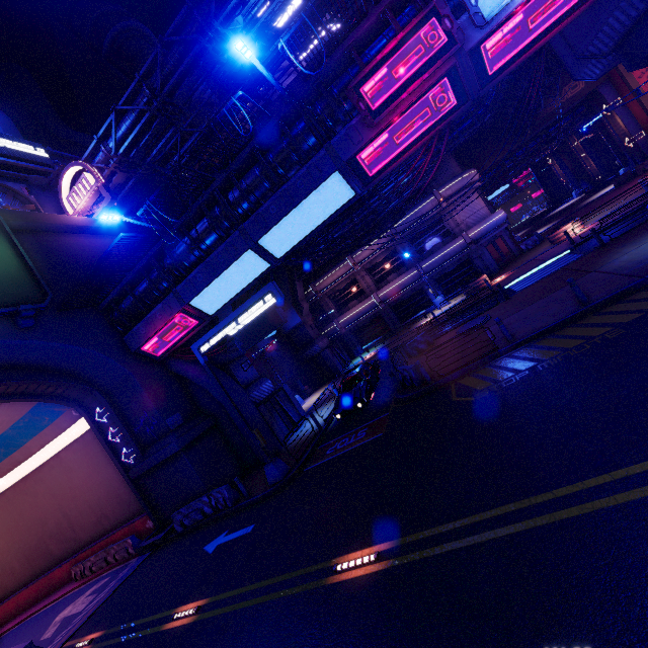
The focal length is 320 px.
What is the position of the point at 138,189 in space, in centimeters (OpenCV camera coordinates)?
(-1573, -1136, 2744)

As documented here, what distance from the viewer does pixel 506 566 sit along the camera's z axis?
200 inches

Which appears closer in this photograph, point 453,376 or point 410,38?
point 410,38

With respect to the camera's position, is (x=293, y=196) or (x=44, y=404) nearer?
(x=293, y=196)

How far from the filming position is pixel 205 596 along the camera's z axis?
31.9 feet

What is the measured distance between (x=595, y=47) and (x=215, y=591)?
78.9ft

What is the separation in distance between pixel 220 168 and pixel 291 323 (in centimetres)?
2005

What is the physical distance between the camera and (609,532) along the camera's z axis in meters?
4.63

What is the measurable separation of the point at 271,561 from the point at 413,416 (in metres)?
6.68

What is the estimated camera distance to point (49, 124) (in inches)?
1356

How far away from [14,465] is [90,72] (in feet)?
138

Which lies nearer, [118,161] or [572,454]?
[572,454]

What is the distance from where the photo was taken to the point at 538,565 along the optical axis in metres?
4.81

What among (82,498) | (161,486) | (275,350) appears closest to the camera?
(161,486)

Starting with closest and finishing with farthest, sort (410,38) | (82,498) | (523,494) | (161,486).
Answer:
(523,494) < (410,38) < (161,486) < (82,498)

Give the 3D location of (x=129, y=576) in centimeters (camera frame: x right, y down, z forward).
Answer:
(-940, 1218, 1562)

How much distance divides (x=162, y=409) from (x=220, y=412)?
3.14m

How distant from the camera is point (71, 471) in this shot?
2142 centimetres

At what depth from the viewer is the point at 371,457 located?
11469mm

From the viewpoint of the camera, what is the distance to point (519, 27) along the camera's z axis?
10.3 m

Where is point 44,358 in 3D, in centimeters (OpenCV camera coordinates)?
(-1387, 173, 1605)

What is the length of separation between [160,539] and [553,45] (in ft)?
108

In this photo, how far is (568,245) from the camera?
21953mm
